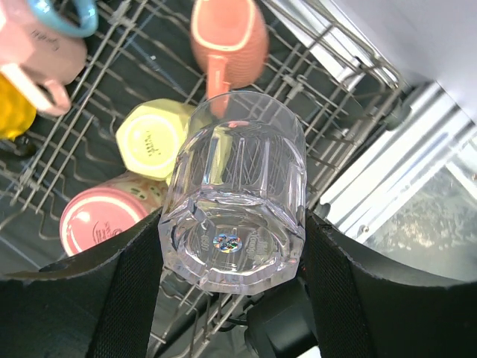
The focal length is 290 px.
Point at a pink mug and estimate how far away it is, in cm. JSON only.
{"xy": [40, 56], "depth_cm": 26.6}
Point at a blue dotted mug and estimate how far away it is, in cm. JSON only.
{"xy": [88, 22], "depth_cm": 30.0}
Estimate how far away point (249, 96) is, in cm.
16.6
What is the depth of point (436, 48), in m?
0.302
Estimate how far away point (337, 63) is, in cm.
34.6
